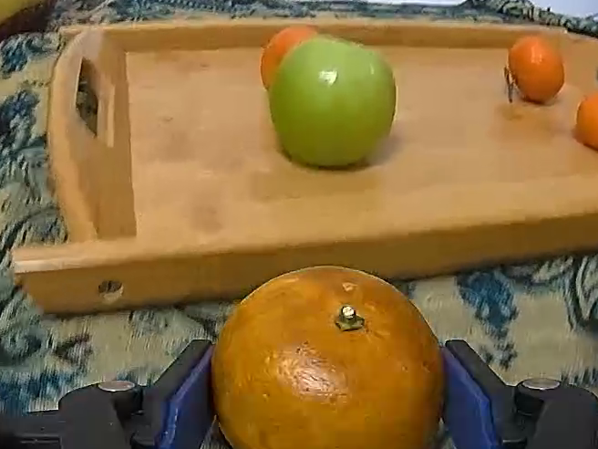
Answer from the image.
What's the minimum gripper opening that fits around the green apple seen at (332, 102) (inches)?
2.3 in.

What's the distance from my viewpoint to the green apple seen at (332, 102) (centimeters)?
29.9 cm.

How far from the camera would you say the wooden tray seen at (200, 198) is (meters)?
0.288 m.

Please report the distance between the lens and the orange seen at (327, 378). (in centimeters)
12.7 cm.

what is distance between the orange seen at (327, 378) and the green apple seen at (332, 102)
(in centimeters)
18.7 cm.

